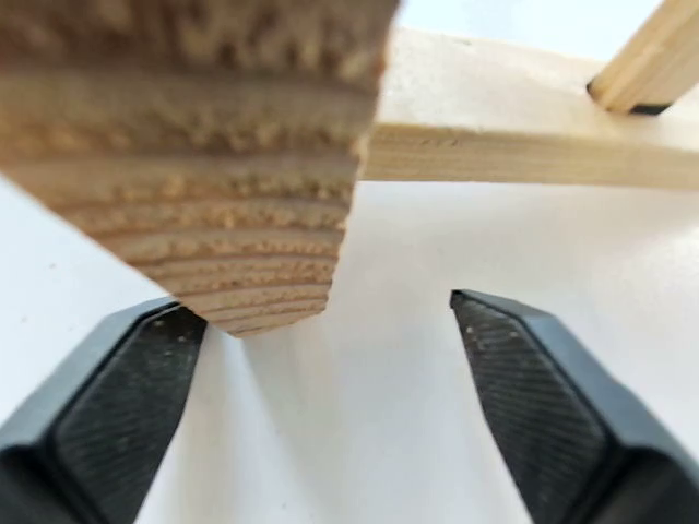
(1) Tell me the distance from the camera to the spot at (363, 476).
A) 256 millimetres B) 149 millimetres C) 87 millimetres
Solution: C
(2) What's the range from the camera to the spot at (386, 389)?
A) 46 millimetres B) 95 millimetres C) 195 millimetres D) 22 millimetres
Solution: B
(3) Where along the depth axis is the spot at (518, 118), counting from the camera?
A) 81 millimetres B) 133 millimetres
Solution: A
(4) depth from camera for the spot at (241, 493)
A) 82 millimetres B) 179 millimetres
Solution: A
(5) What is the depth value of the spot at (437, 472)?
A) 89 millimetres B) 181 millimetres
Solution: A
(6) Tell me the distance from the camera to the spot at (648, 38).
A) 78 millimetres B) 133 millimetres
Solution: A
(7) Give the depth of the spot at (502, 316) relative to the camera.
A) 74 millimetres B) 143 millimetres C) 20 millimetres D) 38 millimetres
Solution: A
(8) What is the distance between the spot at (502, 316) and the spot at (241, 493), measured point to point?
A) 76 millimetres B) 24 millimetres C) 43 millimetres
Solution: A
